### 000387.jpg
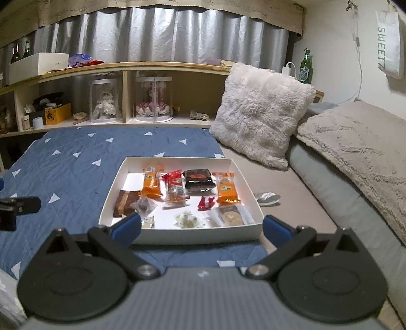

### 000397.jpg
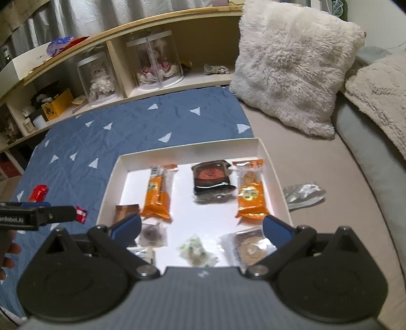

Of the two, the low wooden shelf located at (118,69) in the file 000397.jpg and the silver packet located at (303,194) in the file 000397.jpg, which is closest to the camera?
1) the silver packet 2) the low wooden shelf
1) the silver packet
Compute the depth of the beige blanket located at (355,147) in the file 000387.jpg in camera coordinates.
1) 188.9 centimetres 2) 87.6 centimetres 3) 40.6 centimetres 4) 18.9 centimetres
3) 40.6 centimetres
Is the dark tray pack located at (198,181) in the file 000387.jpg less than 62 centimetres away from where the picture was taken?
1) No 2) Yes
2) Yes
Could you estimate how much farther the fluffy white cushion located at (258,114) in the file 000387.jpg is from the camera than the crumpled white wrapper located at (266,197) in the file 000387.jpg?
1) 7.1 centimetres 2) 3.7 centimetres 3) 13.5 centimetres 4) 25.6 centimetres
3) 13.5 centimetres
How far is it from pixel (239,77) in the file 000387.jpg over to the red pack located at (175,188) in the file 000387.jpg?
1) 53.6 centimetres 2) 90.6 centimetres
1) 53.6 centimetres
